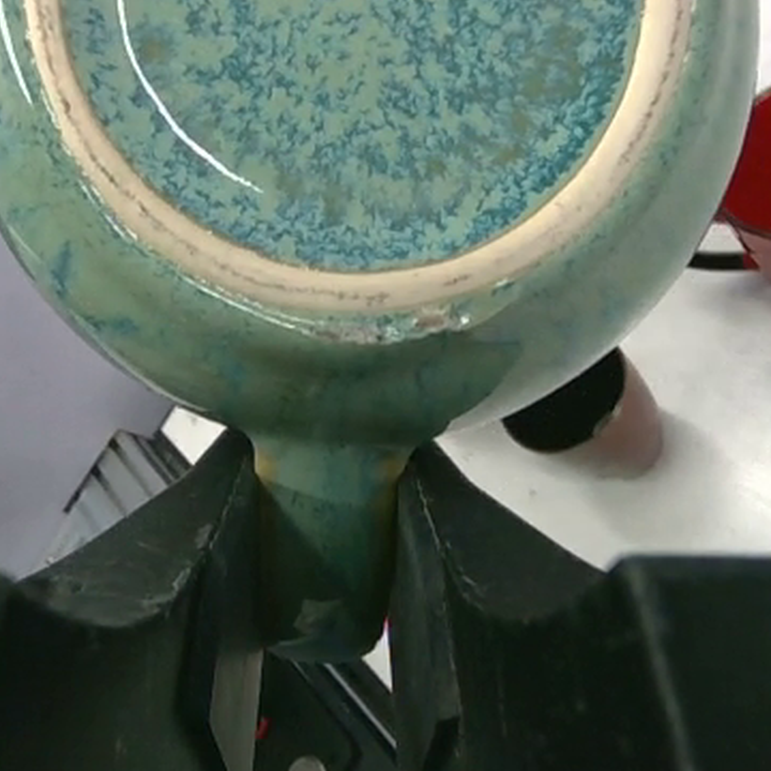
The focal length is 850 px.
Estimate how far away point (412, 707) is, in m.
0.102
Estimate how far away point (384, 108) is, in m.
0.097
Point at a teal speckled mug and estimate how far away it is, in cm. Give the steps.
Position in the image: (352, 112)
Edges: (5, 235), (701, 235)
Apparent size = 701 - 5 = 696 px
Physical size: about 8.5 cm
Depth = focal length * physical size / apparent size = 850 * 8.5 / 696 = 10.4 cm
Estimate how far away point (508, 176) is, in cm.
9.6
